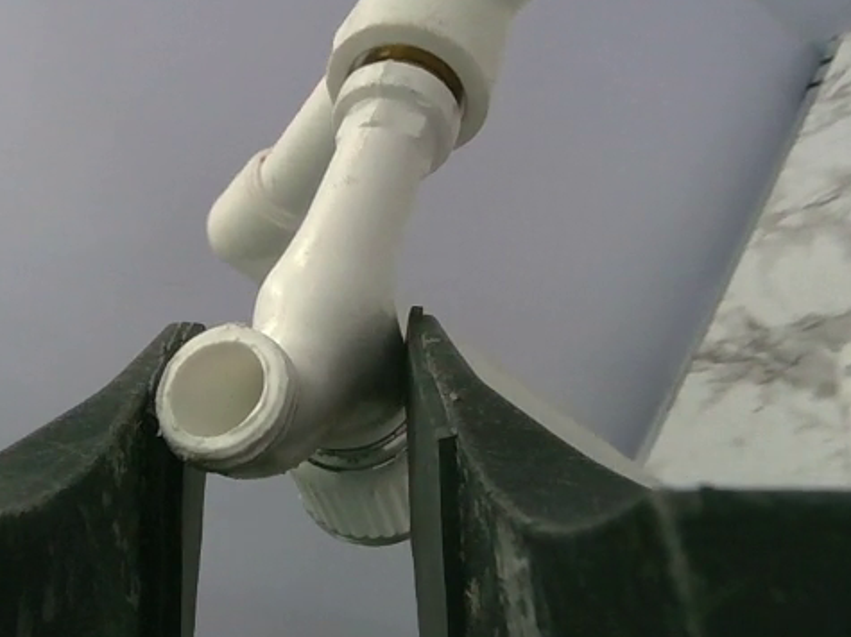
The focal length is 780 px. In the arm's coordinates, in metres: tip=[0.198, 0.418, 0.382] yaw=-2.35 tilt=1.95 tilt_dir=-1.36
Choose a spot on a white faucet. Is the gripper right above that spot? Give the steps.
White faucet: pixel (350, 271)
Going straight down, the gripper lands: below the image
Gap right in the image ≈ 0.018 m
Gap up in the image ≈ -0.013 m, ignoring height (the point only appears above the landing spot because of the viewpoint)
Image right, in the arm's axes = (cos(yaw), sin(yaw)) = (cos(-2.35), sin(-2.35)) = (-0.703, -0.711)
Image up, in the arm's axes = (-sin(yaw), cos(yaw)) = (0.711, -0.703)
Move = gap right · image right + gap up · image up = 0.018 · (-0.703, -0.711) + (-0.013) · (0.711, -0.703) = (-0.022, -0.004) m
New position = tip + move = (0.198, 0.418) + (-0.022, -0.004) = (0.176, 0.414) m
Length of the move = √((-0.022)² + (-0.004)²) = 0.022 m
Lined up (within 0.02 m)? 0.022 ≥ 0.02, so no
